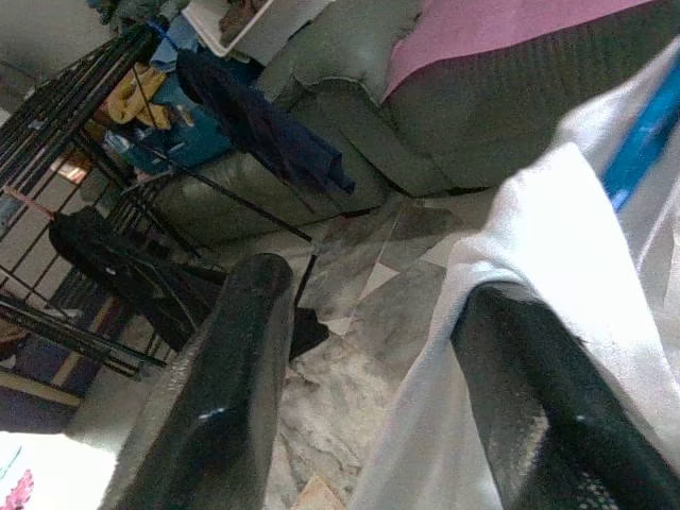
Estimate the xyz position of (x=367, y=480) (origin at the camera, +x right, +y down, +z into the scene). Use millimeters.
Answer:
(6, 57, 107)

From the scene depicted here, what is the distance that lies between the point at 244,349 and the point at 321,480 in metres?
1.051

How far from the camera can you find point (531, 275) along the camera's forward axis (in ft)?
0.293

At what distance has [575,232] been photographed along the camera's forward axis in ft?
0.313

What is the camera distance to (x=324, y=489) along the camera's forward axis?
967mm

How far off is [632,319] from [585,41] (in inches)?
31.25

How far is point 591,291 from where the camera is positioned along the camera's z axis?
93mm

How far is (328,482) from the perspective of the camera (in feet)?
3.180

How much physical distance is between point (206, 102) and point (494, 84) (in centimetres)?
56.3

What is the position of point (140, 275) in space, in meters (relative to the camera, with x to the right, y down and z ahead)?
(-0.323, 0.034, 0.686)

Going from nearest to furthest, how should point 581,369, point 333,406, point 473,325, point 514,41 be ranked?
point 581,369, point 473,325, point 514,41, point 333,406

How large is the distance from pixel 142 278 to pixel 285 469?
646 millimetres

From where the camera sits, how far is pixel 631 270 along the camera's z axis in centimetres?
9.6

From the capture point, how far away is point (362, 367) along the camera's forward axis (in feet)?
3.575

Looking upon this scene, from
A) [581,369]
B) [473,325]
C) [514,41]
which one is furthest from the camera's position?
[514,41]

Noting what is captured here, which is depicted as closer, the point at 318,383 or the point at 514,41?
the point at 514,41

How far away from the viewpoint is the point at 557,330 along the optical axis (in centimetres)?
6.7

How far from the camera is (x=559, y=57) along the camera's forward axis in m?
0.742

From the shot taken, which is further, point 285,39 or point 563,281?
point 285,39

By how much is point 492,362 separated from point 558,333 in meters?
0.014

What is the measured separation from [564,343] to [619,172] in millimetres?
89

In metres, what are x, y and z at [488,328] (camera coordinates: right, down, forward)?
(0.027, 0.014, 0.078)

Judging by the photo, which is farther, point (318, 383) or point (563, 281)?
point (318, 383)
